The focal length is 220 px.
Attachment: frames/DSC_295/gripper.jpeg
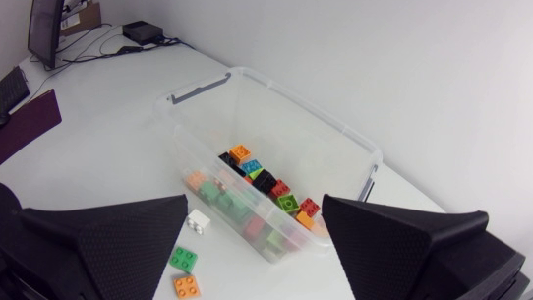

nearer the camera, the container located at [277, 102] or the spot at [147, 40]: the container located at [277, 102]
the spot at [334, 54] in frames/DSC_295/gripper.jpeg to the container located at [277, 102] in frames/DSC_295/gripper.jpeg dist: 27 centimetres
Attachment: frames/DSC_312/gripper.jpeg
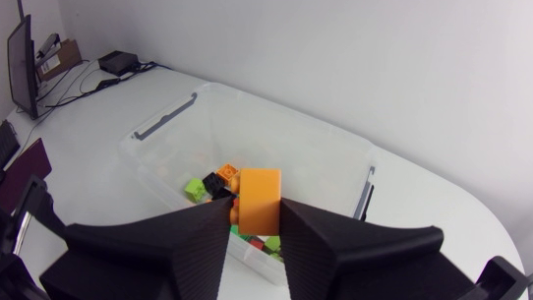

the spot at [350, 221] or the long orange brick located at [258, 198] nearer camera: the spot at [350, 221]
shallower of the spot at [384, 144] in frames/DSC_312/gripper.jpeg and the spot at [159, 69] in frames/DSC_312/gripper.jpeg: the spot at [384, 144] in frames/DSC_312/gripper.jpeg
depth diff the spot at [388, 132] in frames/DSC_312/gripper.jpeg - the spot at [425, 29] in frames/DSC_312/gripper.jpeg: 19 centimetres
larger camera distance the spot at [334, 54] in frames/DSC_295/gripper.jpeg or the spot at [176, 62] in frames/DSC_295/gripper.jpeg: the spot at [176, 62] in frames/DSC_295/gripper.jpeg
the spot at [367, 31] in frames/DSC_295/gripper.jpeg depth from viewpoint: 43 centimetres
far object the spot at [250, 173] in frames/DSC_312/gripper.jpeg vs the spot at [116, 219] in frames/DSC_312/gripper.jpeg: the spot at [116, 219] in frames/DSC_312/gripper.jpeg
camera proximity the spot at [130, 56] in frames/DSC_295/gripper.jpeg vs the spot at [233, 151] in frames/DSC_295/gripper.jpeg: the spot at [233, 151] in frames/DSC_295/gripper.jpeg
